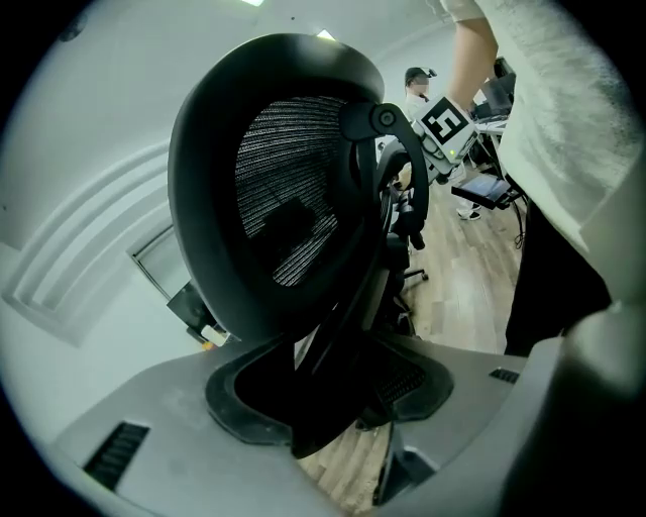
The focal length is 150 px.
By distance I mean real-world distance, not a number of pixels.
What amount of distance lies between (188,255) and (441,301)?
1.331 meters

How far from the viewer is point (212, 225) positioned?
0.067 meters

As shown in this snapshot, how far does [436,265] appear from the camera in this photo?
1.206 m

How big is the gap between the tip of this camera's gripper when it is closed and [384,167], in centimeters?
28.1

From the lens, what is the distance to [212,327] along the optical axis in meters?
0.876

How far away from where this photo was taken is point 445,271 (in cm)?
110.0

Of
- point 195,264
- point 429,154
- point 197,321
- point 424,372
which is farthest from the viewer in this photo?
point 197,321

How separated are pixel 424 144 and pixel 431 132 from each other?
0.080 feet

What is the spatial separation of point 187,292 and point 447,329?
69.73 inches

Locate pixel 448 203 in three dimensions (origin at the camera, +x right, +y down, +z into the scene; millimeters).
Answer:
(1675, -739, 1676)

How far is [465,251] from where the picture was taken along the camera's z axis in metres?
1.072

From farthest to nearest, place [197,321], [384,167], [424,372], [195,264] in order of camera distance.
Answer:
1. [197,321]
2. [384,167]
3. [195,264]
4. [424,372]

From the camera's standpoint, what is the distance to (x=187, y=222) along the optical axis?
0.200 ft

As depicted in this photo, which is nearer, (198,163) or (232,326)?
(198,163)

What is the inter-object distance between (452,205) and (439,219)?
323 mm

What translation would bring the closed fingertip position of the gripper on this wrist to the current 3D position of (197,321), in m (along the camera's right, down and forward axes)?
(-0.891, 0.388, 0.712)

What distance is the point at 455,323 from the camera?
774 millimetres

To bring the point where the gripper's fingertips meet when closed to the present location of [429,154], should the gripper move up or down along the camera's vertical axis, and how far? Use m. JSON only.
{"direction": "up", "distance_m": 0.218}

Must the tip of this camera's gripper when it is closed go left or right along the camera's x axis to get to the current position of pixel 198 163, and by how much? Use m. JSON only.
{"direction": "left", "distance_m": 0.072}

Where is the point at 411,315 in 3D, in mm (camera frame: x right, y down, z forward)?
(661, 447, 1043)

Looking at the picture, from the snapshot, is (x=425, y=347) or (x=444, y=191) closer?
(x=425, y=347)

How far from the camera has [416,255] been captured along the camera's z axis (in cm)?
145.1

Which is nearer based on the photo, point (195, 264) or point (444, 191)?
point (195, 264)

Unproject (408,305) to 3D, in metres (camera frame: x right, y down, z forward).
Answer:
(0.673, 0.389, 1.121)

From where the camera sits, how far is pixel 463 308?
798 millimetres

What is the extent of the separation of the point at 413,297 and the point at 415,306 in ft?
0.309

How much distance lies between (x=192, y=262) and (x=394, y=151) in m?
0.317
